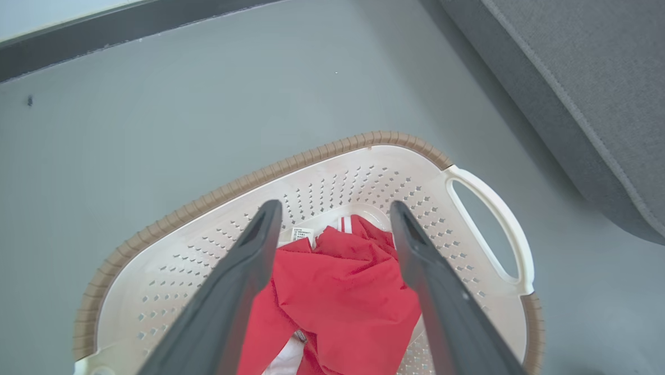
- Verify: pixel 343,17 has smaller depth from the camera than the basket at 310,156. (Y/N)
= N
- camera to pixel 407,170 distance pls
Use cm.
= 26.8
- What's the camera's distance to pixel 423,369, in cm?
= 24.4
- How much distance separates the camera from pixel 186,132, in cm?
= 36.5
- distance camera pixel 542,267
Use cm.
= 39.1
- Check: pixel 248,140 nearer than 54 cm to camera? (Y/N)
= Y
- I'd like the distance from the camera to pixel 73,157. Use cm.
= 33.3
